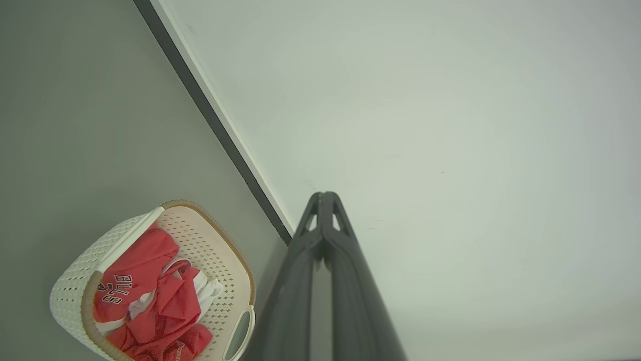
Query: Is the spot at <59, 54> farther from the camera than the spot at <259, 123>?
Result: no
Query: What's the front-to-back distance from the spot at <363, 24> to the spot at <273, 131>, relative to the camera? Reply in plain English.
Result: Roughly 15.2 centimeters.
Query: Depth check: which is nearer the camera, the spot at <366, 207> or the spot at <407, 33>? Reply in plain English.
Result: That's the spot at <407, 33>.
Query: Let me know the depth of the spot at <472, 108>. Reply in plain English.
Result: 52.9 centimeters, roughly.
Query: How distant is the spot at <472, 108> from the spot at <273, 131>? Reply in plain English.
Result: 47.9 centimeters or so.
